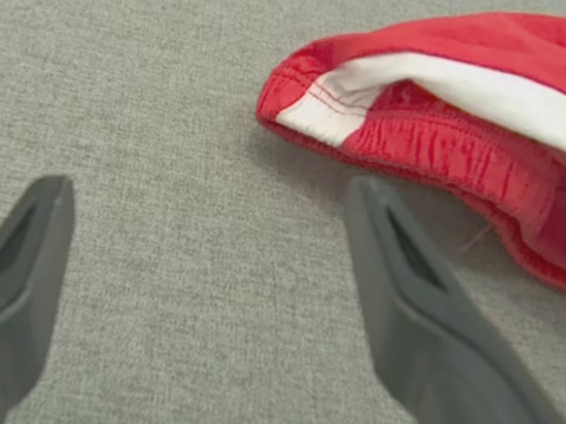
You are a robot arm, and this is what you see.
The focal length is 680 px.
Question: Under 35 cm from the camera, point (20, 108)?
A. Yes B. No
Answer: A

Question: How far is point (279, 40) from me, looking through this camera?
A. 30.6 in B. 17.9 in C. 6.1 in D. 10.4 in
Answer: D

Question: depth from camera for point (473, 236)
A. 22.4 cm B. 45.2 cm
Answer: A

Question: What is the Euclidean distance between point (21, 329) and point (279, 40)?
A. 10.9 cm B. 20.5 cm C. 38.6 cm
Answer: B

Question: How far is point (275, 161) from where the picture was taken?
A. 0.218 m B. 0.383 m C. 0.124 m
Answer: A

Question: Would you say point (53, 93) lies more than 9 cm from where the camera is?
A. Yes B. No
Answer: A

